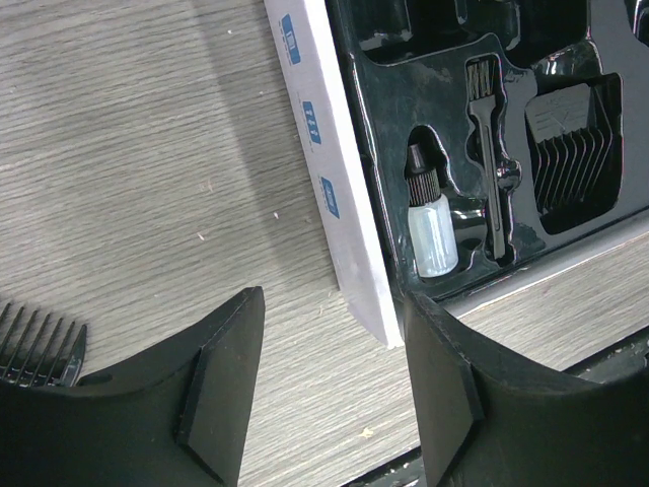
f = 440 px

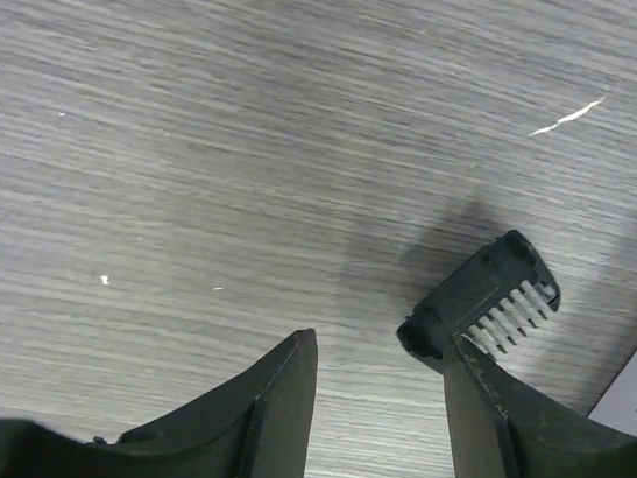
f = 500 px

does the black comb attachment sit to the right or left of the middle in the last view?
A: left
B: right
B: right

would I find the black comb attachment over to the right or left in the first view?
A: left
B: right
A: left

